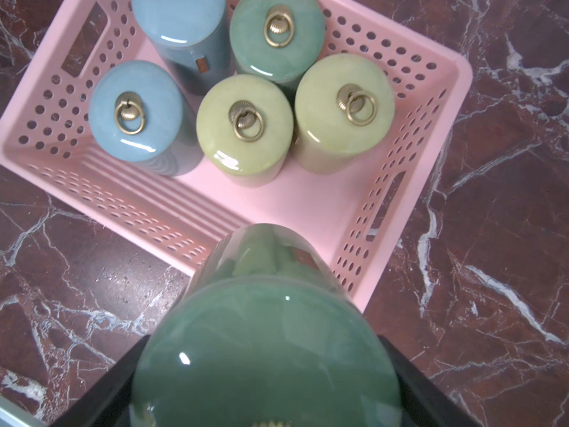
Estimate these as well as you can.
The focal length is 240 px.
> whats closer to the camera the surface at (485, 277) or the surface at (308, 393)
The surface at (308, 393).
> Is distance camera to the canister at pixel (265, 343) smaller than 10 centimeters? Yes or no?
Yes.
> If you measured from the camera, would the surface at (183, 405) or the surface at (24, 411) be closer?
The surface at (183, 405).
